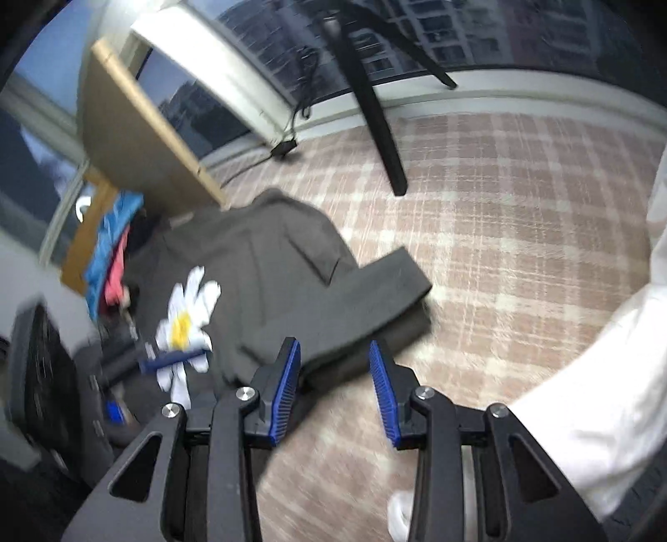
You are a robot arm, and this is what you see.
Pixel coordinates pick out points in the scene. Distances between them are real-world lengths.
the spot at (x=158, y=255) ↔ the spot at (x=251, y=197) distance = 29.1 centimetres
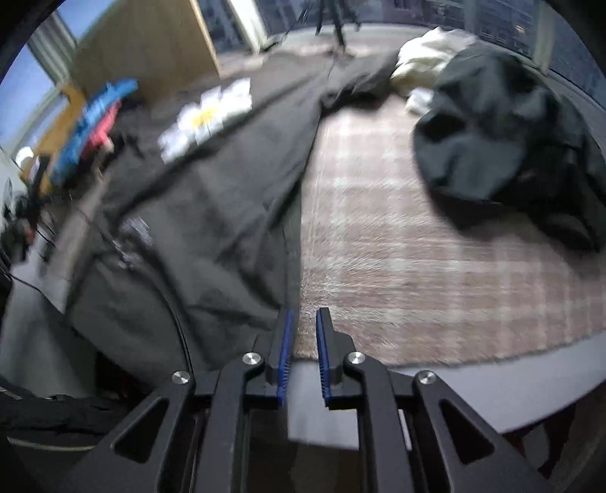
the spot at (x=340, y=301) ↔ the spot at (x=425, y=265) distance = 6.9 centimetres
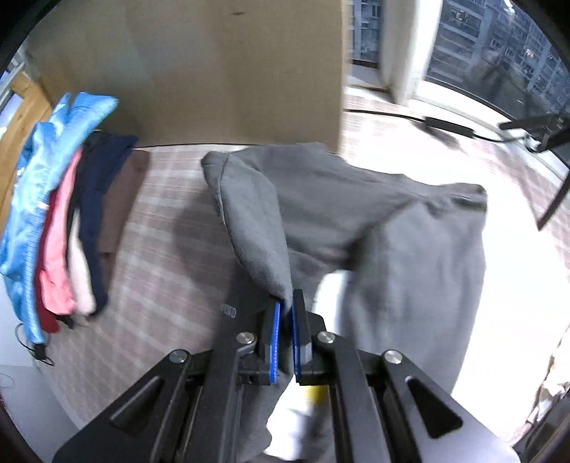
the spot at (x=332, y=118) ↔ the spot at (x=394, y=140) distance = 7.3 centimetres
